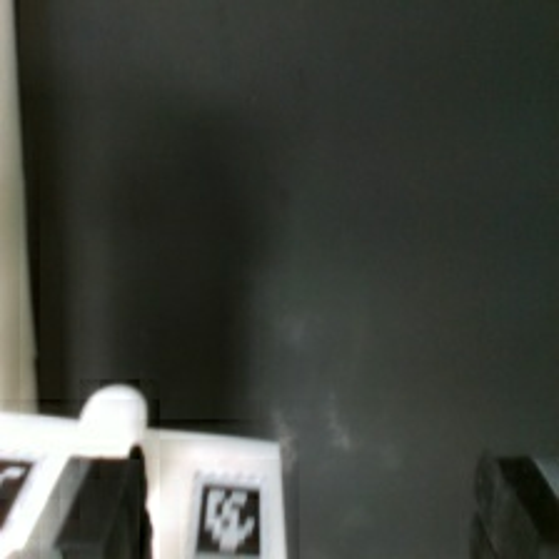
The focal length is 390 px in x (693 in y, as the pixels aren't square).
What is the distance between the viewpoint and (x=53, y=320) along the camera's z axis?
0.617 feet

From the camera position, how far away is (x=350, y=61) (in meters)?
0.173

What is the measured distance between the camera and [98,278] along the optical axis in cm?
18.5

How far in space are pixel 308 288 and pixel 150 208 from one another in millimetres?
77

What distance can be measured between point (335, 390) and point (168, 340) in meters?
0.086

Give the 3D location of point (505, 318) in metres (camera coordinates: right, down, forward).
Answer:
(0.114, 0.012, 0.204)

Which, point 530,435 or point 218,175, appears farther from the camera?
point 530,435

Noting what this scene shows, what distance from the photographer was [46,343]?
0.623 ft

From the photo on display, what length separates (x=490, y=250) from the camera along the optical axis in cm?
19.5

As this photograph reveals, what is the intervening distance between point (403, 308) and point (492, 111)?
6.5 cm

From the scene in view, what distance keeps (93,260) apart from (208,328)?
0.181ft

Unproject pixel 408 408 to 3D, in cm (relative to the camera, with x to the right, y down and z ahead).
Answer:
(6.7, 4.0, 21.1)

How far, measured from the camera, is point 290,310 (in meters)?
0.195

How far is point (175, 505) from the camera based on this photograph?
0.122 meters

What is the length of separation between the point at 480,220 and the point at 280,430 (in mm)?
116

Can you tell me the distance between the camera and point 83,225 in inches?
7.07

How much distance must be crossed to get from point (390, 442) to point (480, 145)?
9.7 cm

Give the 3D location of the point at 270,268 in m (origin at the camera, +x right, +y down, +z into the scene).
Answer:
(-0.006, -0.002, 0.190)

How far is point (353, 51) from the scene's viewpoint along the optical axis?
17.2 centimetres
